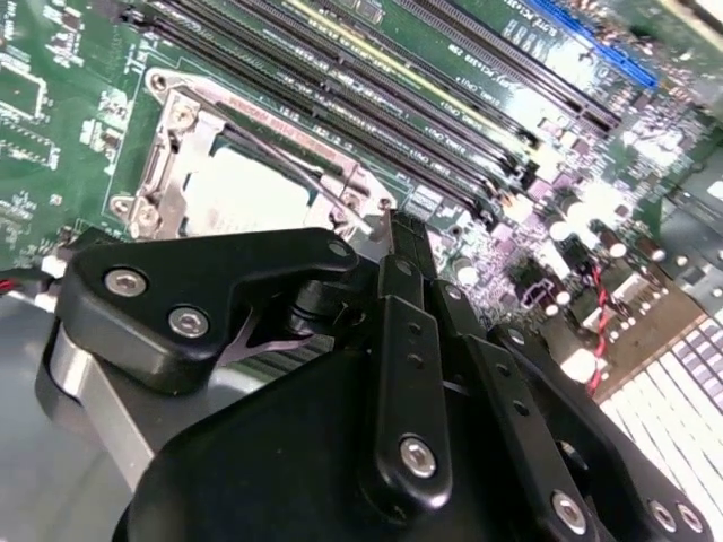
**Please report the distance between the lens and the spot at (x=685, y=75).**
11.5 cm.

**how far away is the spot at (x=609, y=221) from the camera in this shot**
18.3 cm.

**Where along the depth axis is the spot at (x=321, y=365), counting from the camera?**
8.2 cm.

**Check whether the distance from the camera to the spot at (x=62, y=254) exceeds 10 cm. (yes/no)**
Yes.

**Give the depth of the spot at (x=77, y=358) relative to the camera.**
7.3 cm.

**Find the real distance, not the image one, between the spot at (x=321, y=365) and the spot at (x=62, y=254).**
14.9 cm.

